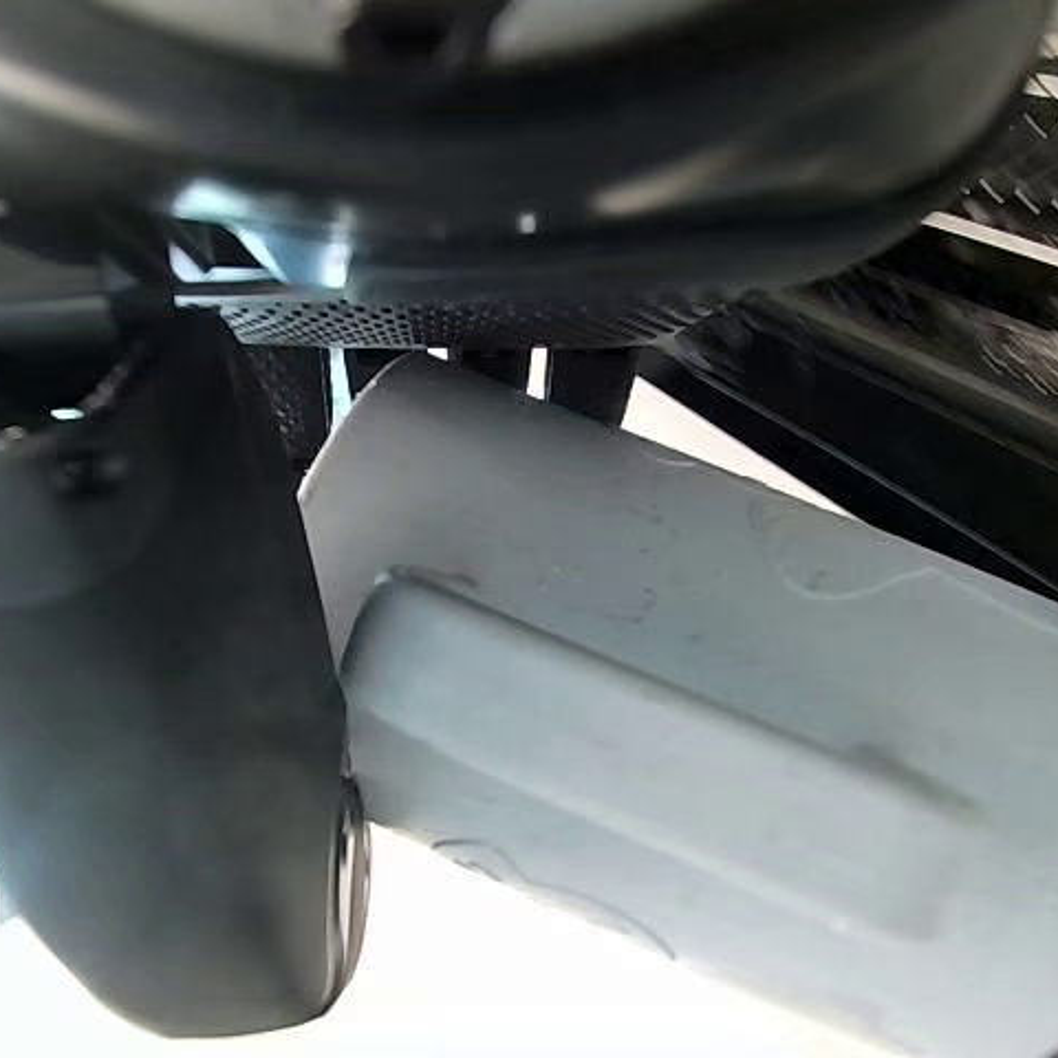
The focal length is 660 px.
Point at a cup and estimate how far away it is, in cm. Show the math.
Position in the image: (710, 730)
Opposite edges: (633, 934), (812, 507)
Span in pixels = √((812 - 633)² + (934 - 507)²) = 463 px
True span ≈ 5.7 cm
Distance = focal length · true span / span in pixels = 660 · 5.7 / 463 = 8.1 cm
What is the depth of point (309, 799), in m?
0.066
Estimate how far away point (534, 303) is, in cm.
6.8
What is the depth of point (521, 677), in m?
0.077
